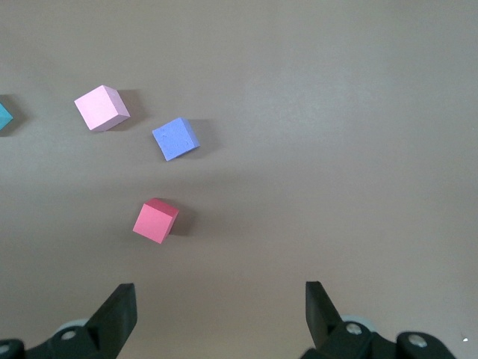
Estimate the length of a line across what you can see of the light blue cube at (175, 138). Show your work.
Physical span ≈ 6.1 cm
Opposite edges: (168, 123), (183, 153)
Span in the image = √((183 - 168)² + (153 - 123)²) = 34 px
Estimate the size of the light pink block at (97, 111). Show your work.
Physical span ≈ 7.9 cm
Opposite edges: (83, 119), (121, 98)
Span in the image = √((121 - 83)² + (119 - 98)²) = 43 px
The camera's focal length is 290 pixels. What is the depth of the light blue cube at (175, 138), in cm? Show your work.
Depth = focal length · physical span / span in the image = 290 · 6.1 / 34 = 52.0 cm
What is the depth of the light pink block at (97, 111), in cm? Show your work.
Depth = focal length · physical span / span in the image = 290 · 7.9 / 43 = 53.3 cm
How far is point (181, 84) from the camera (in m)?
0.57
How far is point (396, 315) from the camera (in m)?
0.62
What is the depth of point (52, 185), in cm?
60.5
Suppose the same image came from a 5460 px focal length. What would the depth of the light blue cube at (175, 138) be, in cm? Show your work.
Depth = focal length · physical span / span in the image = 5460 · 6.1 / 34 = 979.6 cm
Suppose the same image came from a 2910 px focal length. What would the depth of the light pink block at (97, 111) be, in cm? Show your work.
Depth = focal length · physical span / span in the image = 2910 · 7.9 / 43 = 534.6 cm
